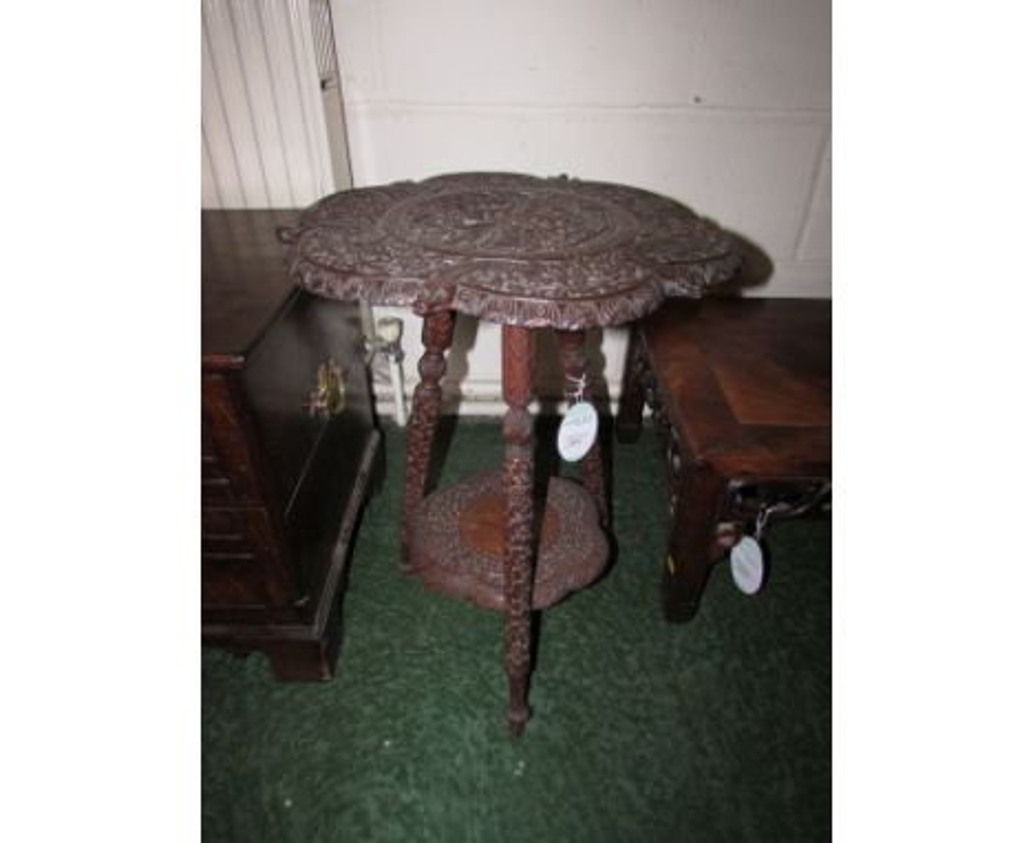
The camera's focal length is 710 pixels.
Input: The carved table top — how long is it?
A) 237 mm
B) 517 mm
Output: B)
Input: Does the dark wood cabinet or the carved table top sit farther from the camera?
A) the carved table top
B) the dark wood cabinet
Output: B)
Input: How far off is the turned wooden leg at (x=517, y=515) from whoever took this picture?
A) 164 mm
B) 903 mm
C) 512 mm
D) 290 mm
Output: B)
